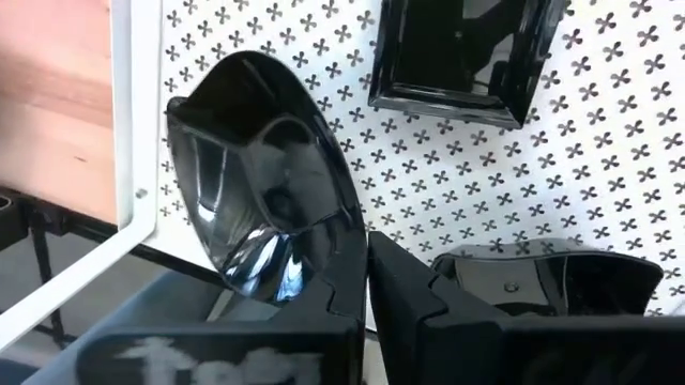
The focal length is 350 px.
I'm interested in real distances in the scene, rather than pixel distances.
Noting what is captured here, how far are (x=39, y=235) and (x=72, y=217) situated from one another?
36 millimetres

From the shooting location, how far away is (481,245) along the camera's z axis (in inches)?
7.12

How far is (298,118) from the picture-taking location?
13.5cm

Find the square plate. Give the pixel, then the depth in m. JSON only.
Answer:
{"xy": [466, 54], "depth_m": 0.139}

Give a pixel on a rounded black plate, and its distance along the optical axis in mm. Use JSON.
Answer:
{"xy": [262, 176], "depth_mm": 138}

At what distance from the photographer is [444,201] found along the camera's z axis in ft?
0.573

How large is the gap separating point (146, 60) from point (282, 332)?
7.26 inches

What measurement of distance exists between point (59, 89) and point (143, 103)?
5.5 centimetres

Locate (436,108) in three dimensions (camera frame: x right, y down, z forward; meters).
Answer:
(0.039, -0.033, 0.143)

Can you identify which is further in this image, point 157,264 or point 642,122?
point 157,264

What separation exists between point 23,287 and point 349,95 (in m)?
0.310

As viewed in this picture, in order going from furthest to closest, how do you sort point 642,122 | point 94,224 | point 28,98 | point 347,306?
1. point 94,224
2. point 28,98
3. point 642,122
4. point 347,306

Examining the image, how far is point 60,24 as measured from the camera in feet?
0.577

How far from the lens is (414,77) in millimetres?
147

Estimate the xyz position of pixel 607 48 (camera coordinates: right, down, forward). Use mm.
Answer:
(103, -55, 133)

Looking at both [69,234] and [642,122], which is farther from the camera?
[69,234]

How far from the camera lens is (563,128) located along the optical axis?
0.489ft

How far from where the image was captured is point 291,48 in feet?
0.516

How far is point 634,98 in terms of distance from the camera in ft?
0.455
